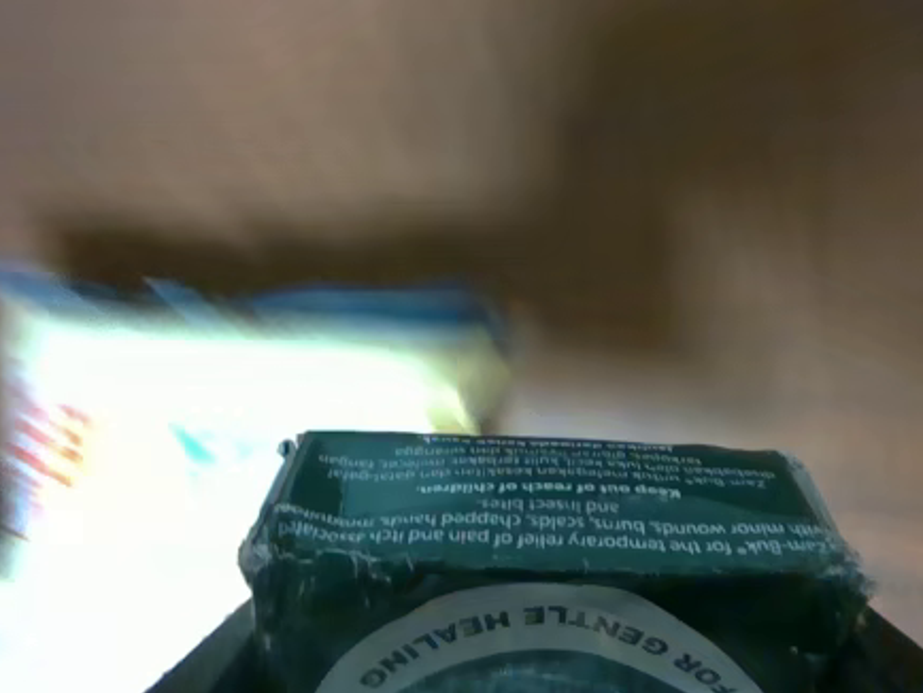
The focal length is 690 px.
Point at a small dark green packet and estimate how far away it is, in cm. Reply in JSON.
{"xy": [547, 602], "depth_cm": 6.5}
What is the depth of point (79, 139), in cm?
19.6
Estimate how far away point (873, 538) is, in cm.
17.5
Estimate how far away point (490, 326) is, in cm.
18.3
